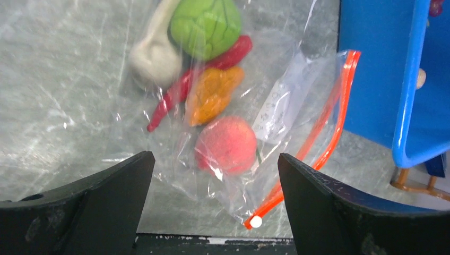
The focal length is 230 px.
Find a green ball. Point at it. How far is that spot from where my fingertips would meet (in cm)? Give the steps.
Where the fingertips would meet: at (214, 155), depth ≈ 14.9 cm
Green ball: at (205, 22), depth ≈ 20.5 cm
Ahead = object depth − fingertip depth = 20.5 − 14.9 = 5.6 cm
Right of the fingertips ≈ -1.1 cm
Down from the fingertips ≈ -11.3 cm
Total distance = √(ahead² + right² + down²) = √(5.6² + (-1.1)² + (-11.3)²) = 12.7 cm
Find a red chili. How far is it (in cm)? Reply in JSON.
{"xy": [228, 59], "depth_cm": 26.1}
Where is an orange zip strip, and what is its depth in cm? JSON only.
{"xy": [275, 196], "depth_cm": 28.8}
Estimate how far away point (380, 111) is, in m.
0.311
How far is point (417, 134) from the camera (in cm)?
37.3
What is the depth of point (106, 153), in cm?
25.0
